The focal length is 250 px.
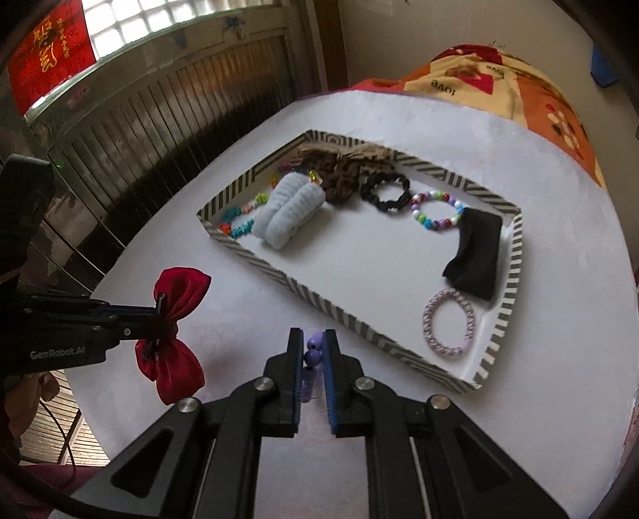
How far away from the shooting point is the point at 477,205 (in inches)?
9.82

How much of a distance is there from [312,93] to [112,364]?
0.851 m

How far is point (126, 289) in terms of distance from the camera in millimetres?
269

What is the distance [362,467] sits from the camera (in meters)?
0.141

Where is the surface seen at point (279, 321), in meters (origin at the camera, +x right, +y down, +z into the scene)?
(-0.027, 0.044, 0.219)

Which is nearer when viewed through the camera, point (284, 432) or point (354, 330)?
point (284, 432)

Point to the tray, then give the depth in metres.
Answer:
(256, 260), 0.226 metres

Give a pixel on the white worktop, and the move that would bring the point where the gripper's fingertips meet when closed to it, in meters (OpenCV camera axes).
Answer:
[200,248], offset (-0.136, -0.067, 0.153)

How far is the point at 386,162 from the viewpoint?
0.300 m

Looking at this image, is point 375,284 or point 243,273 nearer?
point 375,284

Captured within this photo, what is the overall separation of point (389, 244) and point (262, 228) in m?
0.132

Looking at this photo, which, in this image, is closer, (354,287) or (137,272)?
(354,287)

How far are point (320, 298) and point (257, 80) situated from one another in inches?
23.46

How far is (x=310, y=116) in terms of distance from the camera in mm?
418

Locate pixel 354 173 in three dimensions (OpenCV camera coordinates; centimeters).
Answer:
(5.7, -12.5, 28.5)

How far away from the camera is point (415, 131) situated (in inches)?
12.96

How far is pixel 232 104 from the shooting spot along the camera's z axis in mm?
460

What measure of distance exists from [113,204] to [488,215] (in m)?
0.585

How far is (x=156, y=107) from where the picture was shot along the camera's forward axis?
32.0 centimetres
